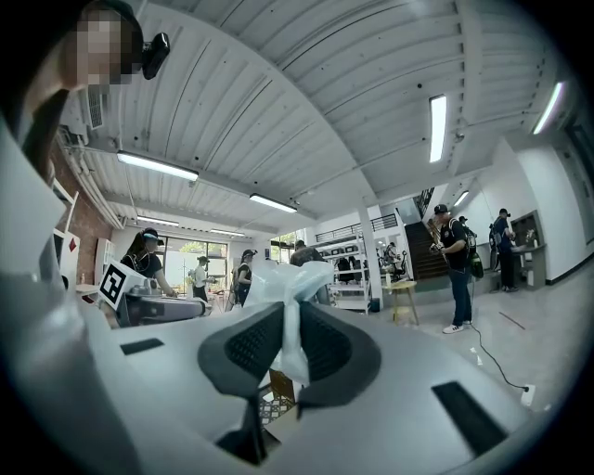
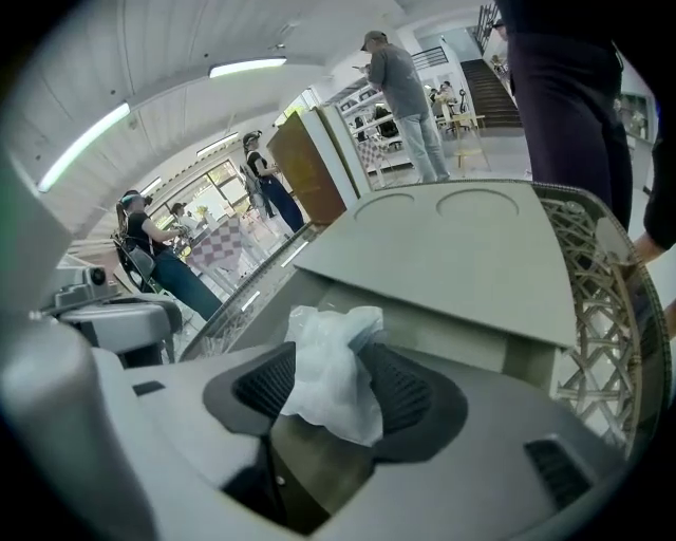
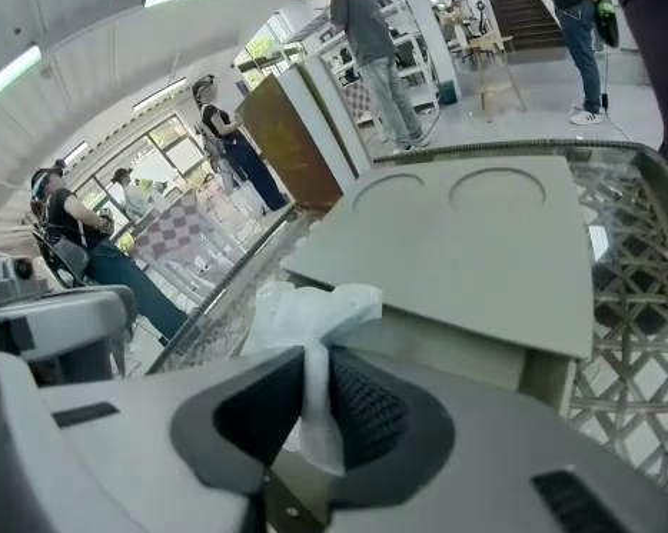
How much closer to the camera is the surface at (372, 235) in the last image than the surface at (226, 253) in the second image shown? 1.09 m.
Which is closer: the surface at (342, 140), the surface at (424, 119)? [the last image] The surface at (342, 140).
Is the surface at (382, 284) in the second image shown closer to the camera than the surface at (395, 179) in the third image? Yes.
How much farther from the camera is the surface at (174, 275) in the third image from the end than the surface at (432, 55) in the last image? 2.07 m.
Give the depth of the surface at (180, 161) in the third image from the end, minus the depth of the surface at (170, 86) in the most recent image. -0.72 m.
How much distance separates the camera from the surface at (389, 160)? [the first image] 2.11 m.
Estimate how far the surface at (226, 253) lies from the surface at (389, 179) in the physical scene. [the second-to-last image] 2.53 m.
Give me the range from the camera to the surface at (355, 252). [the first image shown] 3.02 m.
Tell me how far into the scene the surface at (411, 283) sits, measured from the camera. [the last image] 0.14 m.
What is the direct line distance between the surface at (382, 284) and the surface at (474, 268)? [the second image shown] 0.06 m.
